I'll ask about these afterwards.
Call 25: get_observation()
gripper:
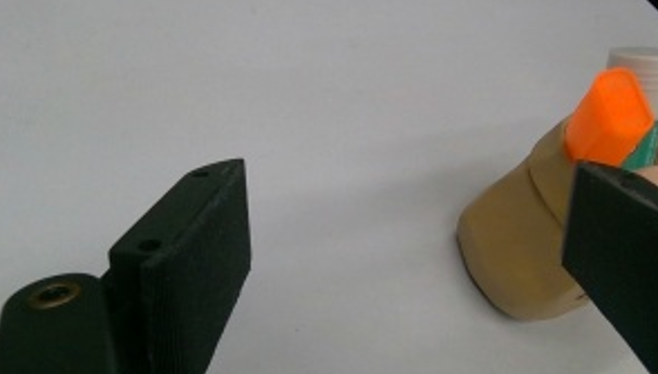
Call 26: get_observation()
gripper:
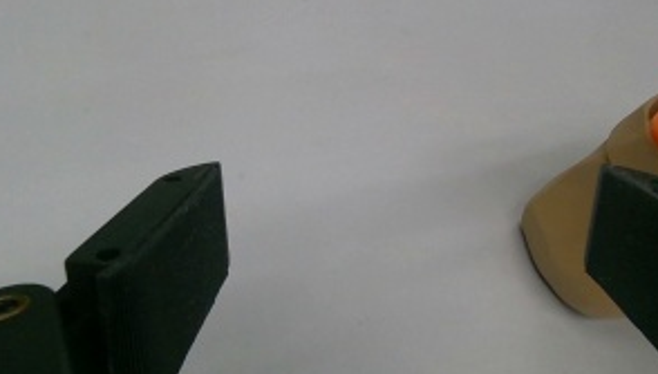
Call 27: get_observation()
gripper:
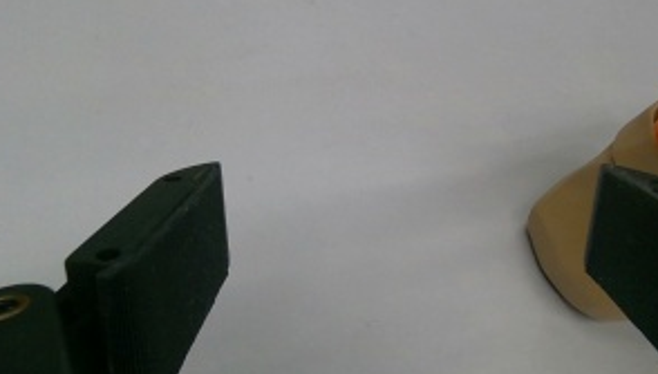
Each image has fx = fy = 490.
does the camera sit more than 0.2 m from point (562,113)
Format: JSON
{"result": true}
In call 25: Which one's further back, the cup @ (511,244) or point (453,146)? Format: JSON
{"result": "point (453,146)"}
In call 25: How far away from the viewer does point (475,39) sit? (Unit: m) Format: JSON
{"result_m": 0.361}
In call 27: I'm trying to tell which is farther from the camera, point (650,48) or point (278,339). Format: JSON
{"result": "point (650,48)"}
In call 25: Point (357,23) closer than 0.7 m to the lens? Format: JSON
{"result": true}
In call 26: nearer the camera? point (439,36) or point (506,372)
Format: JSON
{"result": "point (506,372)"}
